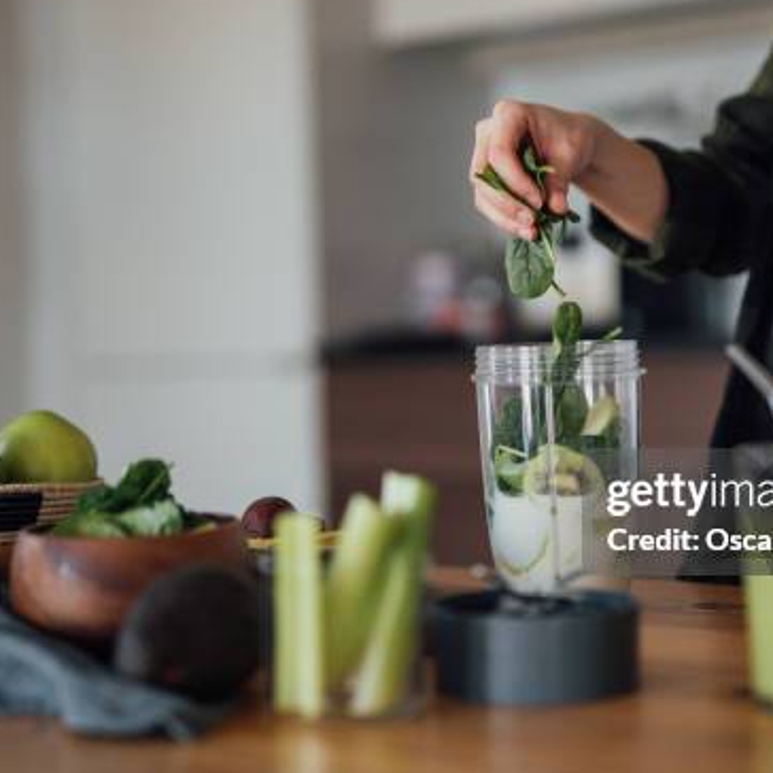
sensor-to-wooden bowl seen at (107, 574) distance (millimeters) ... 1225
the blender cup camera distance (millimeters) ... 1345
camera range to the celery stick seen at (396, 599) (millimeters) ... 1156
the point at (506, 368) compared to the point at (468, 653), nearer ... point at (468, 653)
